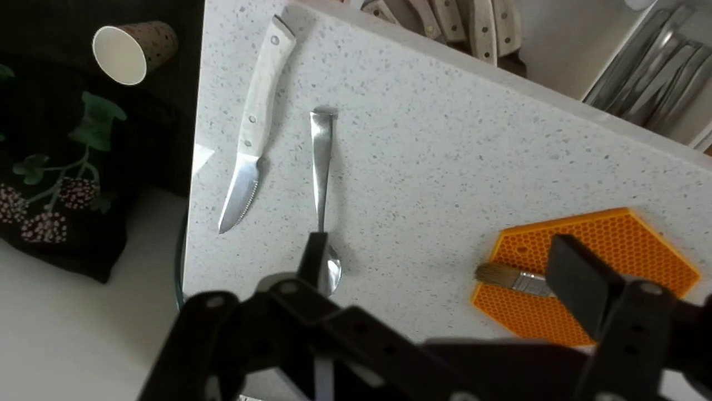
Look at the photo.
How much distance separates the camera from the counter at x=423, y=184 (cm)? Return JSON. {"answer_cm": 34.4}
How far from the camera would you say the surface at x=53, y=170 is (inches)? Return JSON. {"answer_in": 27.6}
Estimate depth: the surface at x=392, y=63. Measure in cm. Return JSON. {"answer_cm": 28.7}
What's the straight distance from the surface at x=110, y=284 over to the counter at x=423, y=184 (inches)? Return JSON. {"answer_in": 27.5}
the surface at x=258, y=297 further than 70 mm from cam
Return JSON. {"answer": true}
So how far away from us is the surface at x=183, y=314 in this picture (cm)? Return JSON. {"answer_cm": 10.1}
